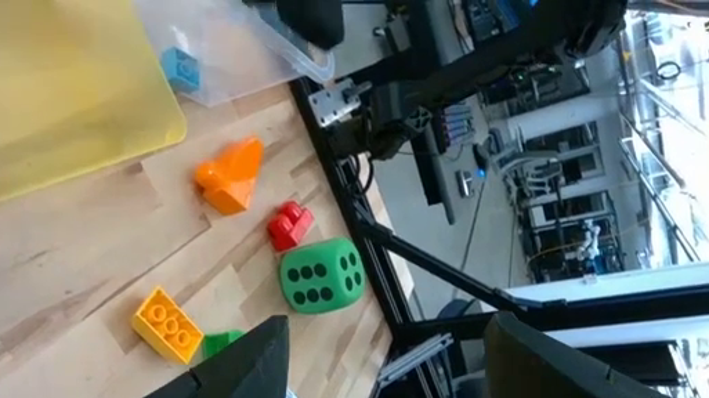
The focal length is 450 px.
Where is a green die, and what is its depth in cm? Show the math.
Pixel: (321, 268)
Edges: (282, 287), (363, 267)
Size in pixels = √((363 − 282)² + (287 − 267)²) = 83 px
Actual size ≈ 10.3 cm
Depth = focal length × actual size ÷ size in pixels = 450 × 10.3 ÷ 83 = 55.8 cm
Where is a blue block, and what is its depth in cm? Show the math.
Pixel: (180, 64)
Edges: (178, 50), (181, 91)
Size in pixels = √((181 − 178)² + (91 − 50)²) = 41 px
Actual size ≈ 3.9 cm
Depth = focal length × actual size ÷ size in pixels = 450 × 3.9 ÷ 41 = 42.8 cm
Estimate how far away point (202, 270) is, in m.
0.45
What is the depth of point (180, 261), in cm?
42.2
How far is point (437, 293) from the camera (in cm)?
340.6
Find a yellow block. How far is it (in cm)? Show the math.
Pixel: (165, 325)
Edges: (142, 303), (192, 353)
Size in pixels = √((192 − 142)² + (353 − 303)²) = 71 px
Actual size ≈ 6.2 cm
Depth = focal length × actual size ÷ size in pixels = 450 × 6.2 ÷ 71 = 39.3 cm
